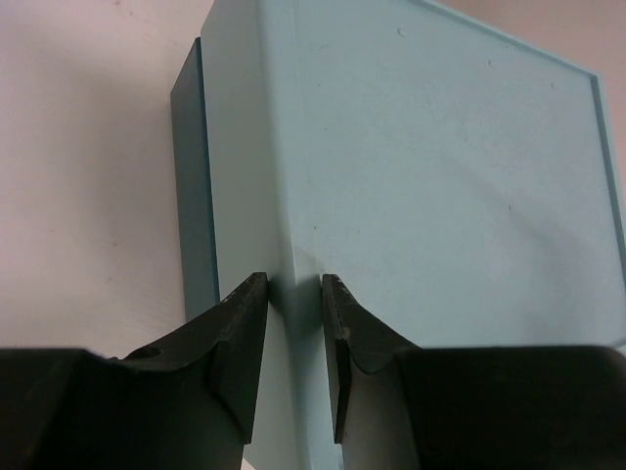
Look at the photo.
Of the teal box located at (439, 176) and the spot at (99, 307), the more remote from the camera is the spot at (99, 307).
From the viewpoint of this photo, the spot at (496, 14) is 408 millimeters away.
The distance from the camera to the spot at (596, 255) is 288 millimeters.
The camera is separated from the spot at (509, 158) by 252 millimeters.
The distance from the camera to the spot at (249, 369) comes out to 102 millimeters.
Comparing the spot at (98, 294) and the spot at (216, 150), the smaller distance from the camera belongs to the spot at (216, 150).
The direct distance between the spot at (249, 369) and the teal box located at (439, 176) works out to 163 millimeters.
